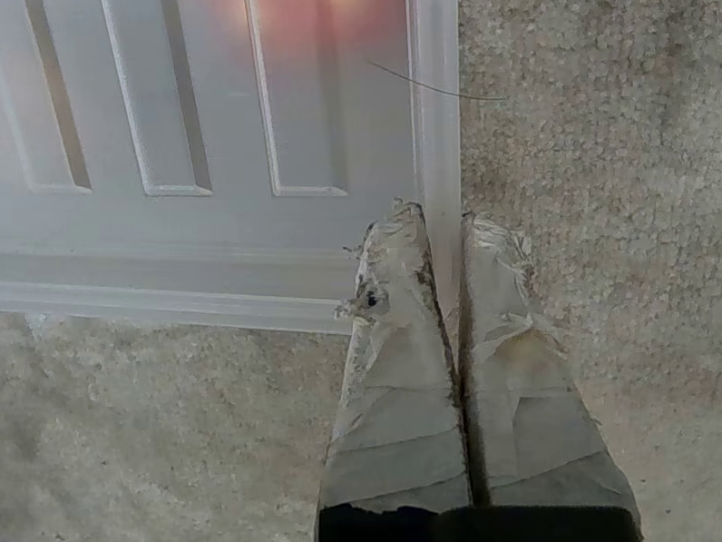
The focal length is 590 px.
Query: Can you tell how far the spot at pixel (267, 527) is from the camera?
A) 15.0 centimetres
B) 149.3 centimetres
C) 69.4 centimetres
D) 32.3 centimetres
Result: D)
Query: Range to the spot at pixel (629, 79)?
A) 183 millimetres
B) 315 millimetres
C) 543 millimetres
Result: A)
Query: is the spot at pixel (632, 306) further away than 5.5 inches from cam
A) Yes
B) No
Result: A)
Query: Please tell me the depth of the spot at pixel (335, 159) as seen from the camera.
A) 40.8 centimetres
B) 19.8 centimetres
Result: B)
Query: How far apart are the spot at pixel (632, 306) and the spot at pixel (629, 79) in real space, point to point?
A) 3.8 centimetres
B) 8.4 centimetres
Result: B)
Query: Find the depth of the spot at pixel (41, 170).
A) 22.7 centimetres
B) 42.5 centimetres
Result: A)
